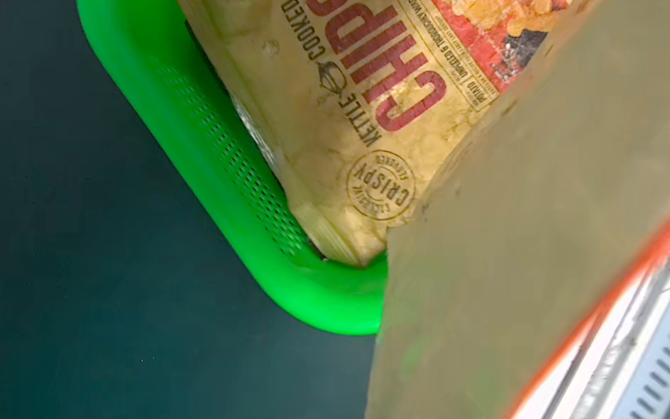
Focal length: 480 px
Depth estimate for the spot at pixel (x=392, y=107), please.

306 mm.

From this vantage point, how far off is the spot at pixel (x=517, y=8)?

309 mm.

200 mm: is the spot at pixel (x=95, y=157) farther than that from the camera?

Yes.

